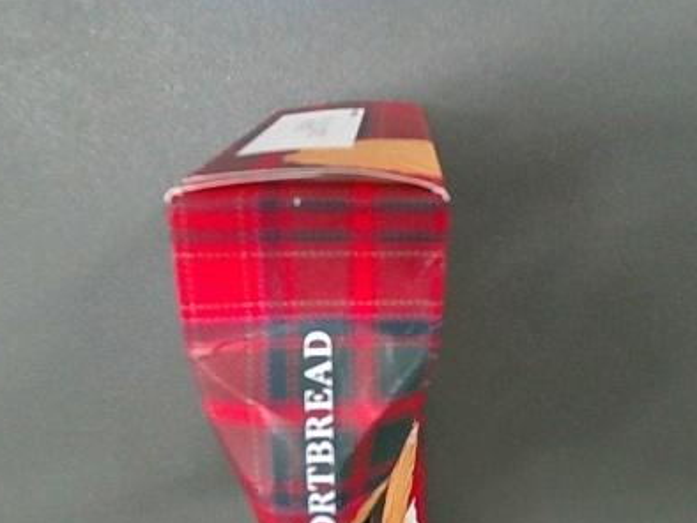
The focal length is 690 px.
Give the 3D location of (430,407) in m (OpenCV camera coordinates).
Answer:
(0.026, 0.046, 0.211)

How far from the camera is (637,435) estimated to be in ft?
0.701

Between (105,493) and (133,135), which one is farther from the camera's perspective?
(105,493)

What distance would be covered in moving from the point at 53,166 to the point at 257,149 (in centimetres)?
9.8

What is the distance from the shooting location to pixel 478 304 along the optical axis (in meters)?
0.204

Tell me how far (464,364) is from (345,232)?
113mm

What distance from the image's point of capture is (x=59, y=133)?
193 millimetres

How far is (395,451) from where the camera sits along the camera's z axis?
0.115 meters

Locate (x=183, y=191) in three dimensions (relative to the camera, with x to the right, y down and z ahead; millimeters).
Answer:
(-25, -11, 108)

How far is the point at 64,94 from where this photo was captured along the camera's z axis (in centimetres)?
19.1

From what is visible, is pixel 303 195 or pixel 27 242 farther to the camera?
pixel 27 242

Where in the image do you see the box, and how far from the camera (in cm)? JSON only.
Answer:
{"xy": [321, 361], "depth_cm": 10.9}

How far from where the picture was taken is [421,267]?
109 mm

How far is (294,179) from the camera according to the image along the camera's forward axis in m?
0.107

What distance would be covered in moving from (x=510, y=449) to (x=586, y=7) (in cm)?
13.2

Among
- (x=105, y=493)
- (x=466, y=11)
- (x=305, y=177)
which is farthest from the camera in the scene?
(x=105, y=493)

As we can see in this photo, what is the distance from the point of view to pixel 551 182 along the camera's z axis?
19.5 centimetres

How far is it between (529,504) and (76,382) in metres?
0.150
